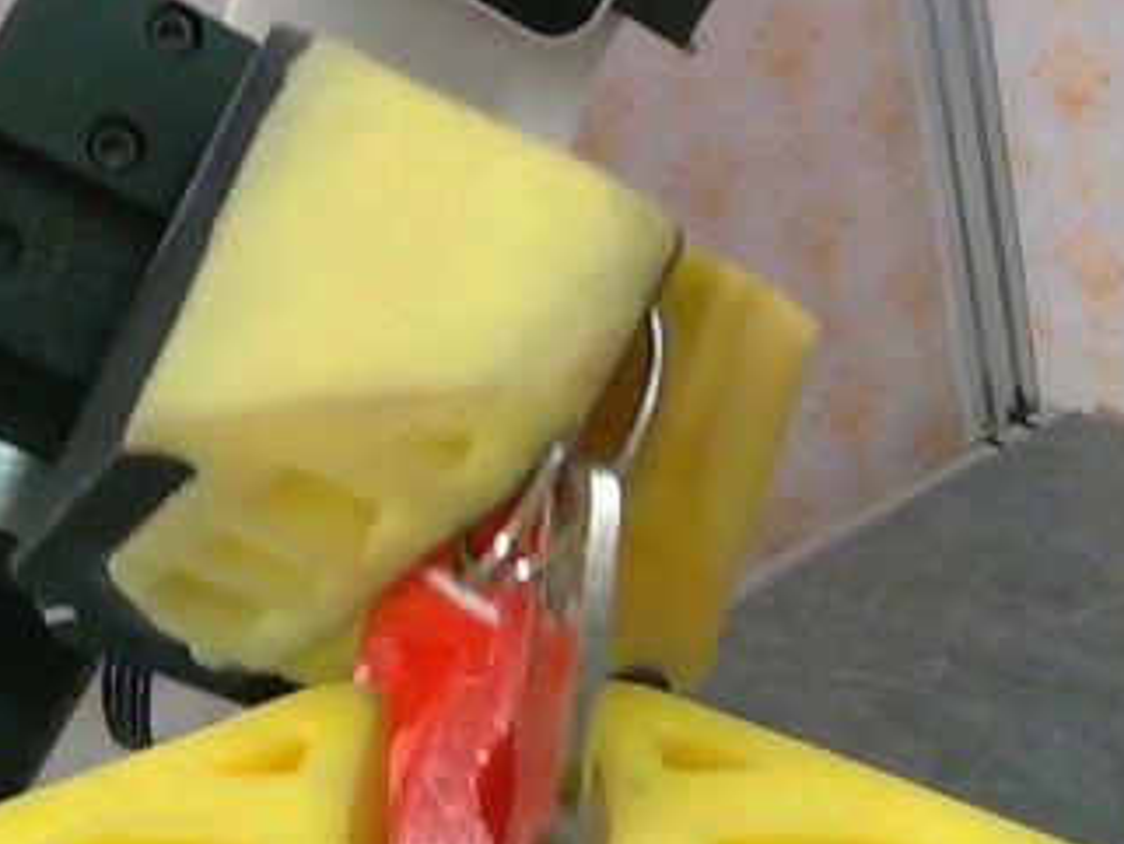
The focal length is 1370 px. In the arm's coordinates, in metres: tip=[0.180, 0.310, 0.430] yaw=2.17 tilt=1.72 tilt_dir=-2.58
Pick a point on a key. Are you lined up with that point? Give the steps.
Key: at (572, 579)
Spot straight below the gripper: (485, 748)
Offset right in the image ≈ 0.010 m
Offset up in the image ≈ -0.005 m (as if seen from straight overhead; perspective puts the point's pixel above the landing spot)
Image right, in the arm's axes = (cos(yaw), sin(yaw)) = (cos(2.17), sin(2.17)) = (-0.564, 0.826)
Image up, in the arm's axes = (-sin(yaw), cos(yaw)) = (-0.826, -0.564)
Move = offset right × image right + offset up × image up = 0.010 × (-0.564, 0.826) + (-0.005) × (-0.826, -0.564) = (-0.002, 0.011) m
Goal = tip + move = (0.180, 0.310) + (-0.002, 0.011) = (0.178, 0.321) m
Length of the move = √((-0.002)² + 0.011²) = 0.011 m
Lined up (within 0.02 m)? 0.011 < 0.02, so yes
